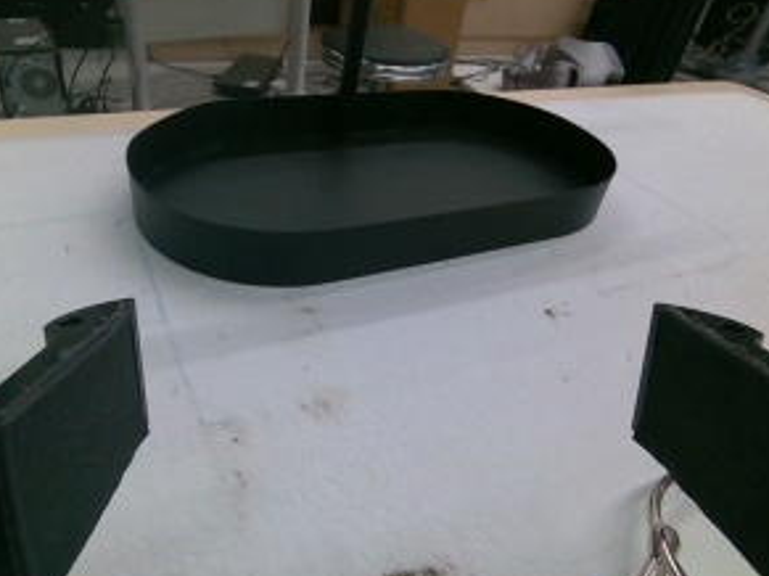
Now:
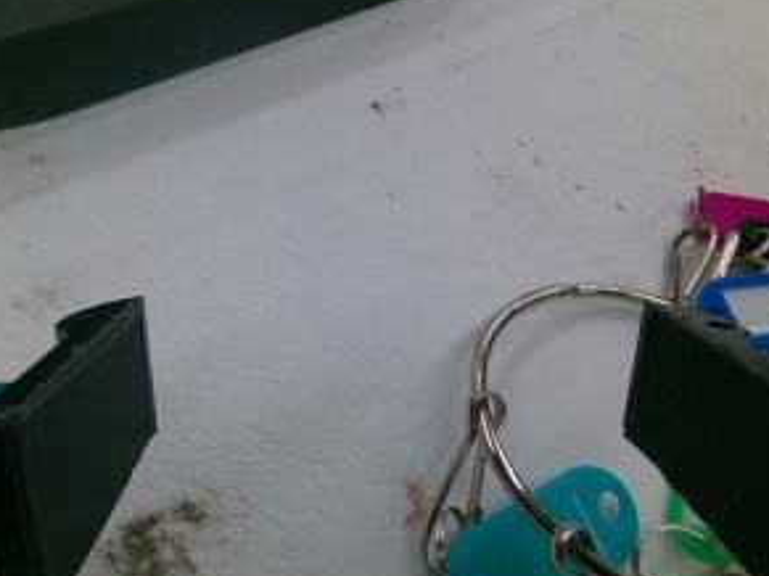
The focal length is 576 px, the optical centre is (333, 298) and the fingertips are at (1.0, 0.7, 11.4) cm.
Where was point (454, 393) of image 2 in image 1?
[628, 532]
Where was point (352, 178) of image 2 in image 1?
[535, 361]
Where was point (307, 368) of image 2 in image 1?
[512, 491]
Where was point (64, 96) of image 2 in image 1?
[331, 271]
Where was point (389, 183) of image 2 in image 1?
[563, 370]
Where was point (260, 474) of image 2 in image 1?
[483, 560]
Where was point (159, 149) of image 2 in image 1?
[393, 317]
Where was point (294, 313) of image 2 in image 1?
[500, 450]
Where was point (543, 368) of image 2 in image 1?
[700, 526]
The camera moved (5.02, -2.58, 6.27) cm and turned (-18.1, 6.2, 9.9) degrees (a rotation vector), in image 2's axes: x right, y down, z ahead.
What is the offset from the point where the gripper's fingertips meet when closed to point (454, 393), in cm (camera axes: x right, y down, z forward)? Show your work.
Match in image 1: (628, 532)
Lens distortion: small
With the camera's turn undone = (628, 532) rotated by (18.1, -6.2, -9.9) degrees = (556, 291)
Shift in x = 556 - 454 = 102 px
Pixels from centre = 556 - 333 = 223 px
Depth = (focal length · move right - pixels from centre · move ahead) / shift = (576 · 5.02 - 223 · 6.27) / 102 = (2891.52 - 1398.21) / 102 = 1493.31 / 102 = 14.6 cm
Right of the camera = (x - centre x) · depth / focal length = (454 - 333) · 14.6 / 576 = 3.1 cm
Down from the camera = (y - centre y) · depth / focal length = (393 - 298) · 14.6 / 576 = 2.4 cm
Offset = (right, down, depth) - fingertips = (3.1, 2.4, 14.6) - (1.0, 0.7, 11.4) = (2.1, 1.7, 3.2) cm
Would the fingertips close on that exact spot? no
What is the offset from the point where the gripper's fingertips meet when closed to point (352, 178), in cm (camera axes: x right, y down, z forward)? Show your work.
Match in image 1: (535, 361)
Lens distortion: small
With the camera's turn undone = (535, 361) rotated by (18.1, -6.2, -9.9) degrees = (463, 148)
Shift in x = 463 - 352 = 111 px
Pixels from centre = 463 - 333 = 130 px
Depth = (focal length · move right - pixels from centre · move ahead) / shift = (576 · 5.02 - 130 · 6.27) / 111 = (2891.52 - 815.1) / 111 = 2076.42 / 111 = 18.7 cm
Right of the camera = (x - centre x) · depth / focal length = (352 - 333) · 18.7 / 576 = 0.6 cm
Down from the camera = (y - centre y) · depth / focal length = (178 - 298) · 18.7 / 576 = -3.9 cm
Offset = (right, down, depth) - fingertips = (0.6, -3.9, 18.7) - (1.0, 0.7, 11.4) = (-0.4, -4.6, 7.3) cm
Would the fingertips close on that exact spot? no
